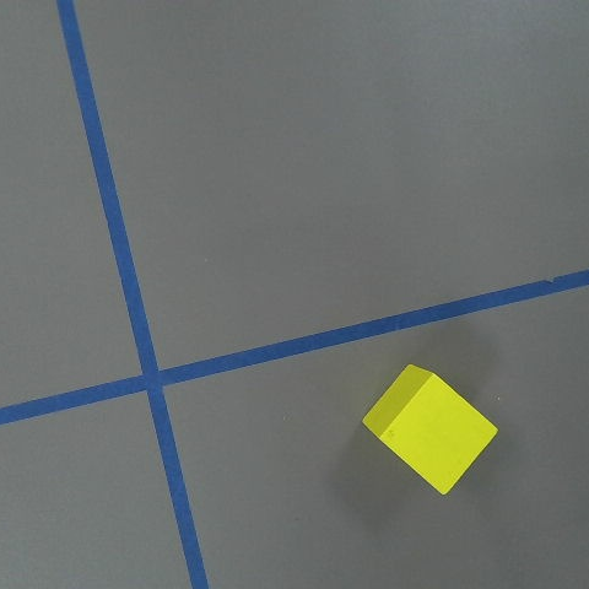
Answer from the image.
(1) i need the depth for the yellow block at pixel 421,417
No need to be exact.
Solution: 32 cm or so.
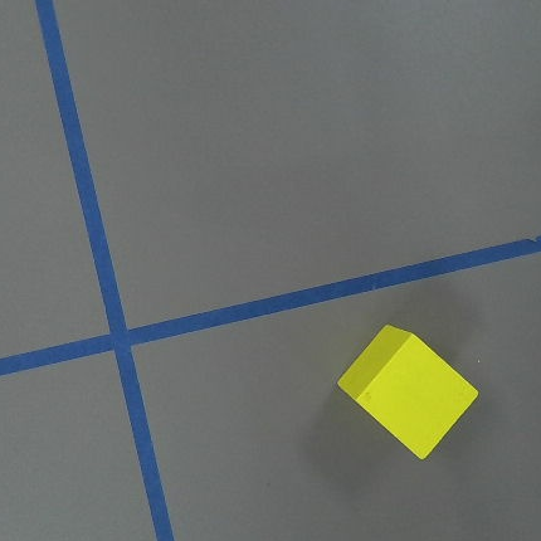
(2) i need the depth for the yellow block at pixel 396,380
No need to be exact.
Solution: 32 cm or so.
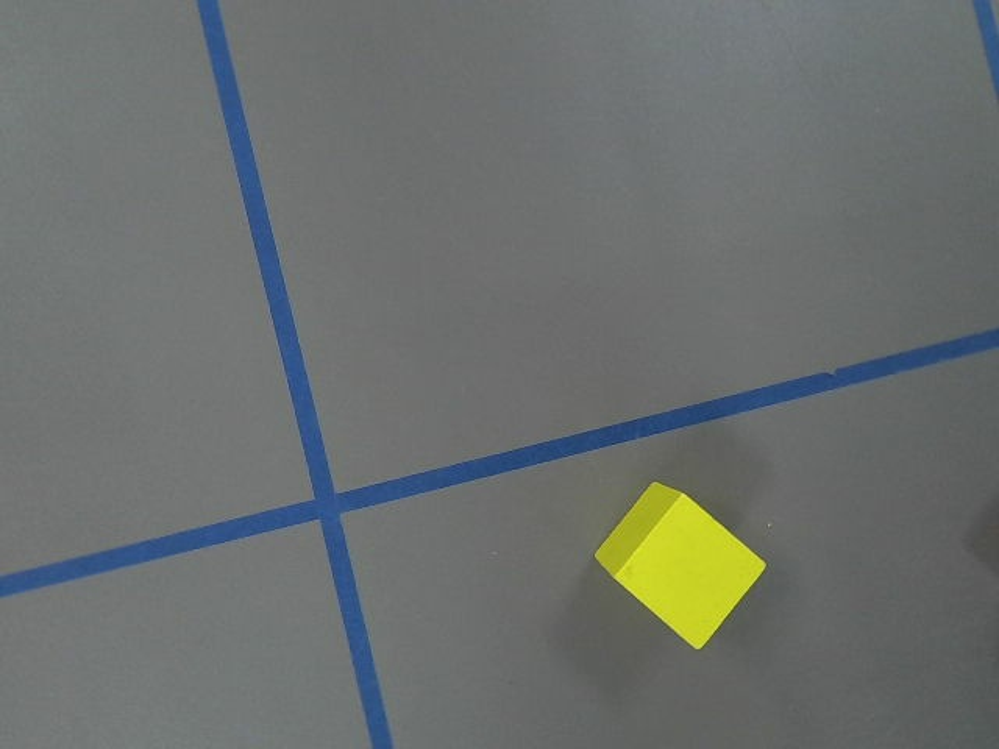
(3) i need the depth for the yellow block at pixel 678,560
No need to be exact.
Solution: 32 cm or so.
